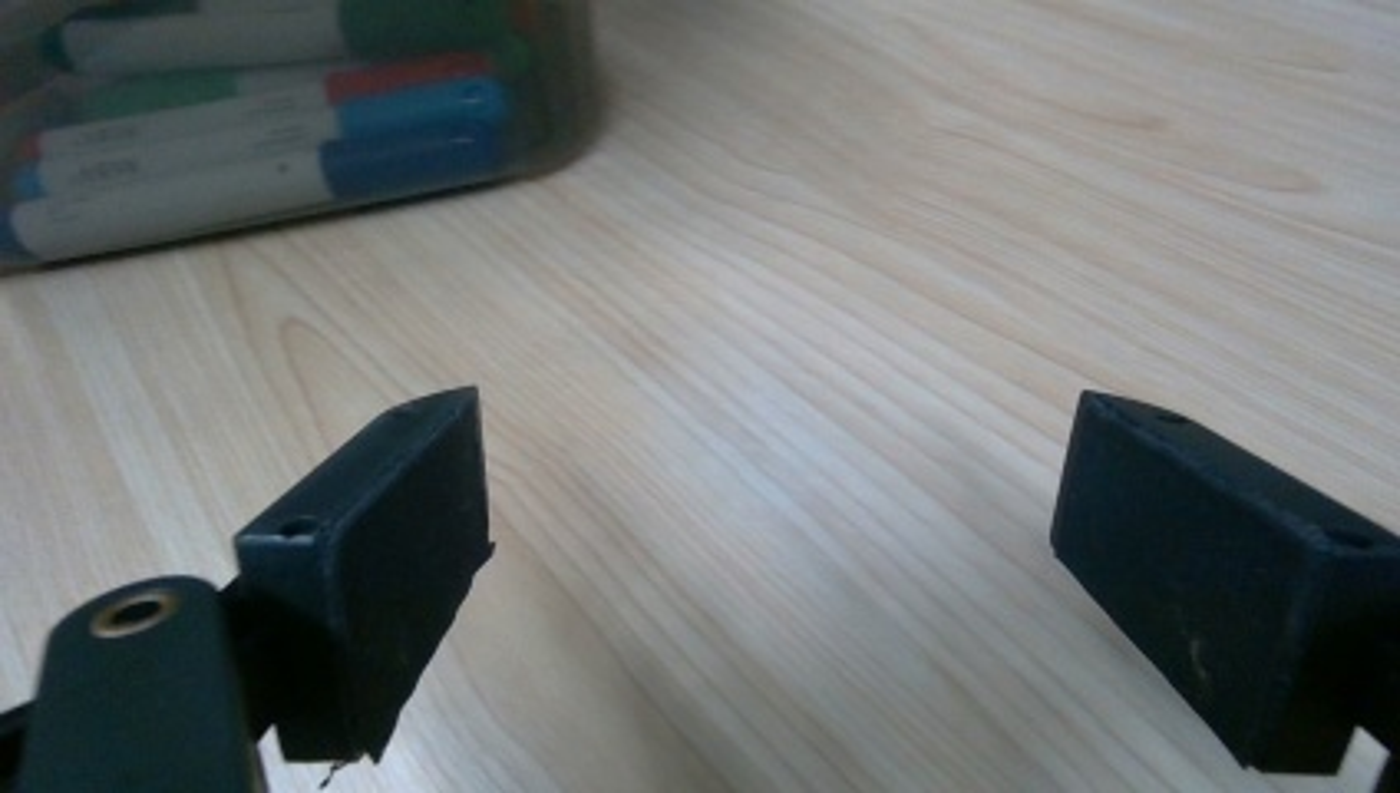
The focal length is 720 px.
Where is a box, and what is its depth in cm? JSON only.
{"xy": [206, 117], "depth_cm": 20.8}
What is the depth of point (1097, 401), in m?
0.09
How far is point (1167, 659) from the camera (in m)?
0.08
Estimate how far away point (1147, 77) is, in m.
0.23
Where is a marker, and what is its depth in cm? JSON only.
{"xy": [368, 170], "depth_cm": 19.9}
